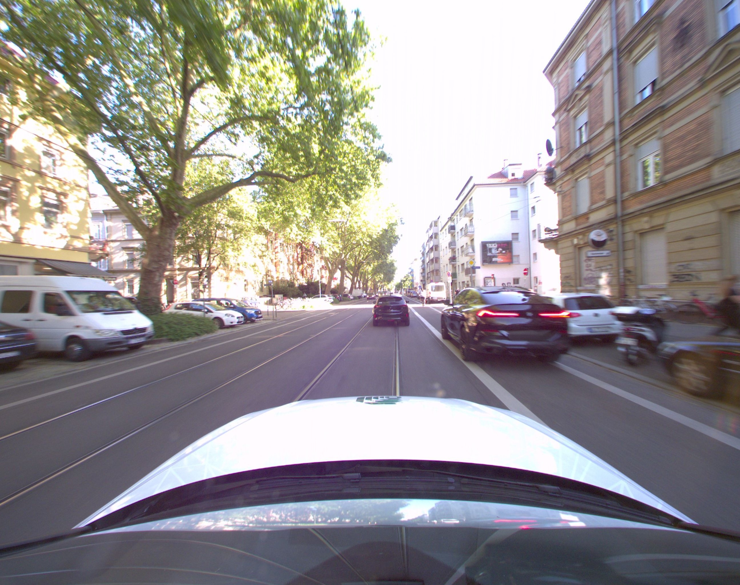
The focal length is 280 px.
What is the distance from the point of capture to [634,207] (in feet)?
39.9

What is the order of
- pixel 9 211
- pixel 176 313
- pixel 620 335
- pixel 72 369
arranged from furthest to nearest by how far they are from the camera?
pixel 9 211 > pixel 176 313 > pixel 72 369 > pixel 620 335

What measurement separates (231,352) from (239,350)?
0.37 m

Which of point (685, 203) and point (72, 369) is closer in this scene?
point (72, 369)

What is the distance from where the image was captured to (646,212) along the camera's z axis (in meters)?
11.5

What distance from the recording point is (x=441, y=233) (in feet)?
203

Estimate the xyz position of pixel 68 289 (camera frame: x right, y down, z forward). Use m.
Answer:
(-9.03, -0.04, 8.16)

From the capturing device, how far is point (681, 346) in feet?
14.6

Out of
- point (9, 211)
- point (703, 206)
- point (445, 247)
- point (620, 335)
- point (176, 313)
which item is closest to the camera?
point (620, 335)

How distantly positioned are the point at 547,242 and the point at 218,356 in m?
19.5

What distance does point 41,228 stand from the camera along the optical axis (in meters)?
16.9

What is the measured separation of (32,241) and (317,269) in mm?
63074

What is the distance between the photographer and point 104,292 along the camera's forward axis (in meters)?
9.03

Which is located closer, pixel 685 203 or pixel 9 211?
pixel 685 203

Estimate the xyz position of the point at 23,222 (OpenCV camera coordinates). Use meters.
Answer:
(-20.44, -3.91, 16.08)

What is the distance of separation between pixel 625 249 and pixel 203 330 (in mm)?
19663

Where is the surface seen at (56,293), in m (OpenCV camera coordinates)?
(-9.22, 0.08, 8.01)

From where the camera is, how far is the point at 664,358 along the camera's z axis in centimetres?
448

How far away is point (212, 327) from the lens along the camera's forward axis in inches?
519

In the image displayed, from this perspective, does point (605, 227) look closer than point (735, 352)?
No

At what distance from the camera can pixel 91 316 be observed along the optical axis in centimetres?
804

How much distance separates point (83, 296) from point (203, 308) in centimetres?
520

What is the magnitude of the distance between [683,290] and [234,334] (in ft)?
59.7
